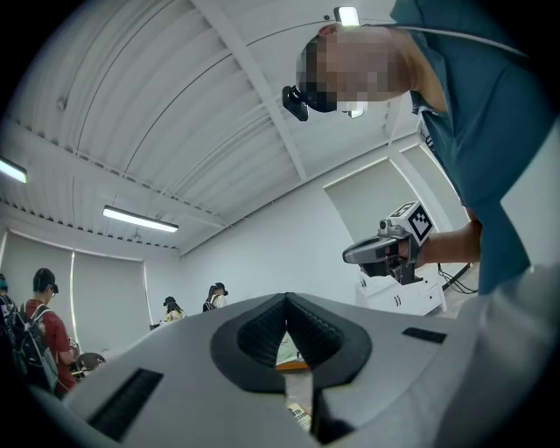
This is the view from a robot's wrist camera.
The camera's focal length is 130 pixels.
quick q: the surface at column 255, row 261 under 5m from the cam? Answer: Yes.
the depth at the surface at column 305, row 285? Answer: 1.93m.
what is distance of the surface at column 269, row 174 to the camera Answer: 2.07m.
